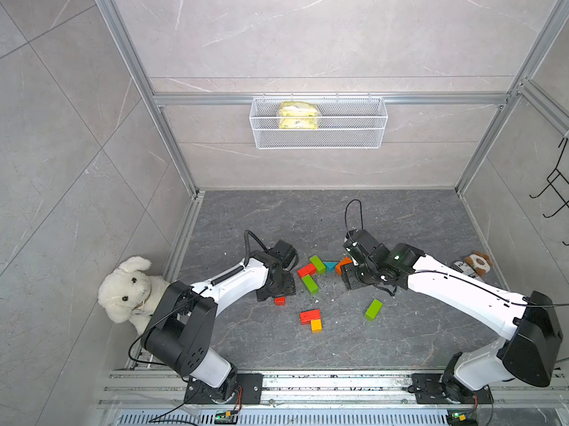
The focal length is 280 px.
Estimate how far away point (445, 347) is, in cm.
82.7
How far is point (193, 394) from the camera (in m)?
0.740
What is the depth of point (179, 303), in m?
0.496
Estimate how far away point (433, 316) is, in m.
0.884
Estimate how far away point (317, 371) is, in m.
0.790
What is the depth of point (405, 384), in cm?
76.6
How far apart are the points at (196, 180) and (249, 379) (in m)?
0.841
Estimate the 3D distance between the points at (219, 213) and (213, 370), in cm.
67.5
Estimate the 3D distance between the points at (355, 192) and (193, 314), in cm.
90.1
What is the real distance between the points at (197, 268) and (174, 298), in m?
0.559
